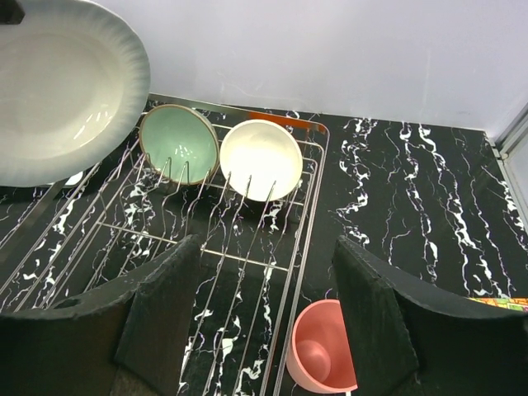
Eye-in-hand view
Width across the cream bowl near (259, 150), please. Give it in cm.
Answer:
roughly 11.6 cm
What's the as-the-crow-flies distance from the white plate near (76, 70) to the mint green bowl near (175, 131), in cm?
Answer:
Looks like 17.1 cm.
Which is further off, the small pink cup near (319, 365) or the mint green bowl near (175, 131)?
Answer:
That's the mint green bowl.
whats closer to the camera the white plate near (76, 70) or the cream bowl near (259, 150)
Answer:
Going with the white plate.
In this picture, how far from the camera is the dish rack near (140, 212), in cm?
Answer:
Roughly 49.4 cm from the viewpoint.
